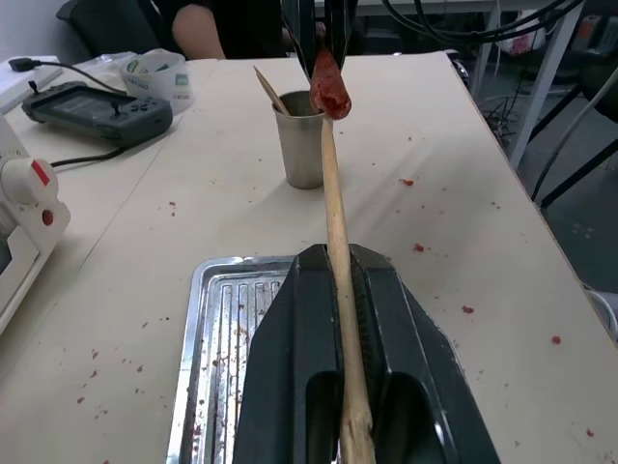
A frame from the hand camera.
> Tell me: the spot at pixel (520, 284) or the spot at pixel (321, 256), which is nearer the camera?
(A) the spot at pixel (520, 284)
(B) the spot at pixel (321, 256)
B
> Tell me: the spot at pixel (137, 218) or the spot at pixel (196, 393), which is nearer the camera?
(A) the spot at pixel (196, 393)
(B) the spot at pixel (137, 218)
A
> Tell me: the spot at pixel (34, 322) or the spot at pixel (76, 156), which is nearer the camera?
(A) the spot at pixel (76, 156)
(B) the spot at pixel (34, 322)
B
